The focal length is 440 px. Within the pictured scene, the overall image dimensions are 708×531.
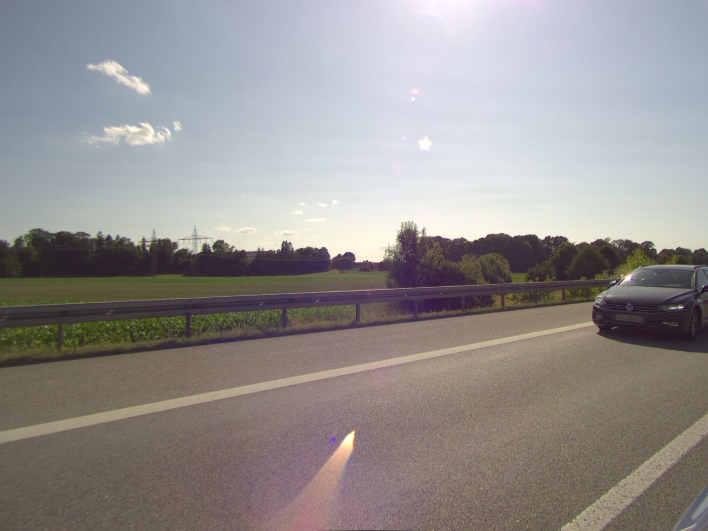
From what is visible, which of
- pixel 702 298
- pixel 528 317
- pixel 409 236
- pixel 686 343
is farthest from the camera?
pixel 409 236

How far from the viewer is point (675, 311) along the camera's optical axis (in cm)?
815

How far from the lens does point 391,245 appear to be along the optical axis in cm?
4263

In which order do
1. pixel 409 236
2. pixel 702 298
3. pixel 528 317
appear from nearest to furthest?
pixel 702 298, pixel 528 317, pixel 409 236

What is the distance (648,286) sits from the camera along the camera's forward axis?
898 centimetres

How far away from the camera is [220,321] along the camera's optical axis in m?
24.0

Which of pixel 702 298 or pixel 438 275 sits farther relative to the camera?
pixel 438 275

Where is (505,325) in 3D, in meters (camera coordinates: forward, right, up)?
(9.63, 3.39, -1.29)

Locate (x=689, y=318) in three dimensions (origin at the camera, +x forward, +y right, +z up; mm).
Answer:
(8063, 6388, -962)

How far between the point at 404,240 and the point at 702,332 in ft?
109

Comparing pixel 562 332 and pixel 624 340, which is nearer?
pixel 624 340

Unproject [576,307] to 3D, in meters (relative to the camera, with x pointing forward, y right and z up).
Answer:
(13.42, 6.99, -1.25)

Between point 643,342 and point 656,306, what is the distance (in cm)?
109

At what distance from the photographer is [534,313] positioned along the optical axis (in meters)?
11.7

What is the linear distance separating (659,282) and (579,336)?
3720 millimetres

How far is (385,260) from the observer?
142 ft

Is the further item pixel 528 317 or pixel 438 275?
pixel 438 275

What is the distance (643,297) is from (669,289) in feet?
1.80

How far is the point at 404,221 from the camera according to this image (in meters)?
42.0

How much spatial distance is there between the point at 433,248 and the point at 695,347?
3562 centimetres

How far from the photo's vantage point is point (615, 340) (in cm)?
794

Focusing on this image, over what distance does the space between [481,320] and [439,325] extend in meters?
1.51

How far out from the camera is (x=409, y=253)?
137 ft
